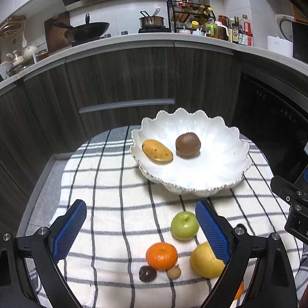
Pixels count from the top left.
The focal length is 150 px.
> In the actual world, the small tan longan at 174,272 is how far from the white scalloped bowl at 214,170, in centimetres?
24.1
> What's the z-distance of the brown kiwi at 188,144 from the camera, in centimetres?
33.8
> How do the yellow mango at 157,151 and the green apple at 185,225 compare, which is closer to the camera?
green apple
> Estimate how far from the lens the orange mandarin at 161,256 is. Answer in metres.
0.168
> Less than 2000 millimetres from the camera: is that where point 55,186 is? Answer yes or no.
yes
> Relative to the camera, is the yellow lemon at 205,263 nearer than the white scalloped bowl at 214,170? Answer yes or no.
yes
